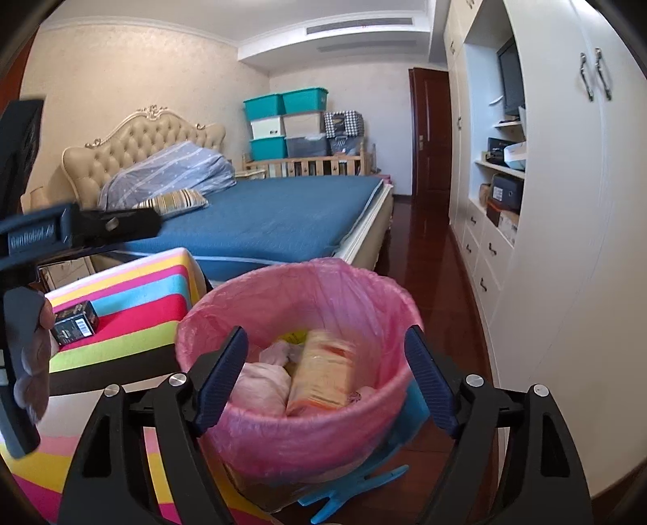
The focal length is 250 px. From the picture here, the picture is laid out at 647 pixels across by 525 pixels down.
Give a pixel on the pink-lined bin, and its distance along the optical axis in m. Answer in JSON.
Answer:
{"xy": [282, 435], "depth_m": 0.131}

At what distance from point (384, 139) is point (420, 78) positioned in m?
1.187

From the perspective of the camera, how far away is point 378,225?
145.9 centimetres

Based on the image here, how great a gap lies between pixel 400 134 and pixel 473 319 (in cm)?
313.0

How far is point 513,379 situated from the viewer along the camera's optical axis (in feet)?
1.973

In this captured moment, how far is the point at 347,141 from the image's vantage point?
114.05 inches

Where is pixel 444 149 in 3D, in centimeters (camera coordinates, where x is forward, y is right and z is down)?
(301.9, 171.6, -169.8)

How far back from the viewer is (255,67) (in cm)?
306.7

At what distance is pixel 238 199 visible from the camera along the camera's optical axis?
1508 millimetres

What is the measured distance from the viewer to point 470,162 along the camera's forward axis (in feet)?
5.074

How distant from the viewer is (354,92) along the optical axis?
3.201 meters

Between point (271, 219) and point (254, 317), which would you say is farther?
point (271, 219)

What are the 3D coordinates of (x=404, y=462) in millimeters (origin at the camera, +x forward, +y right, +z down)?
(633, 275, 678)

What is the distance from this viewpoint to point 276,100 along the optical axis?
2.834 meters

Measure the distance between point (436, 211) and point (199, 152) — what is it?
9.941 ft

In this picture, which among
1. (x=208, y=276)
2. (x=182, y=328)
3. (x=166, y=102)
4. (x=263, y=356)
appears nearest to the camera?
(x=182, y=328)

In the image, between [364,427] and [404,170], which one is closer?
[364,427]

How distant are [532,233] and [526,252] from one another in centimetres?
7.6
